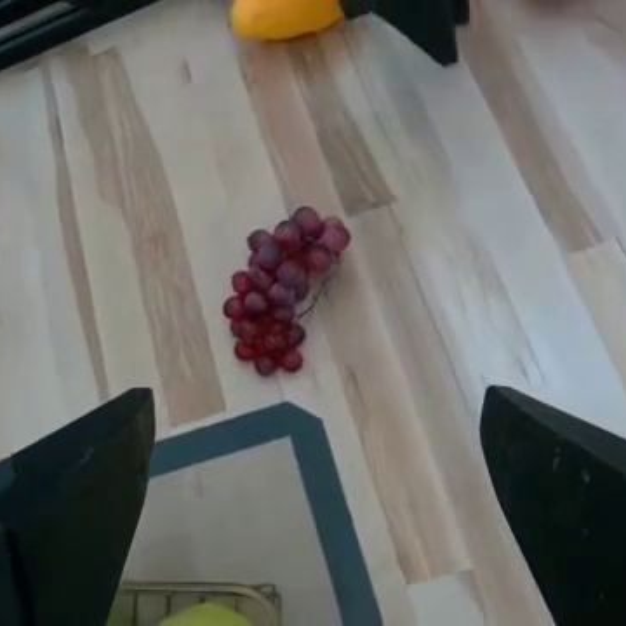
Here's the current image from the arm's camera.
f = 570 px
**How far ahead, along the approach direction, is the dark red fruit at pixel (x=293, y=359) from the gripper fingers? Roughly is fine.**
28 cm.

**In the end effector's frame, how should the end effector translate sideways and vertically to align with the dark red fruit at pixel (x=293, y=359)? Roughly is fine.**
Right by 1 cm / down by 12 cm.

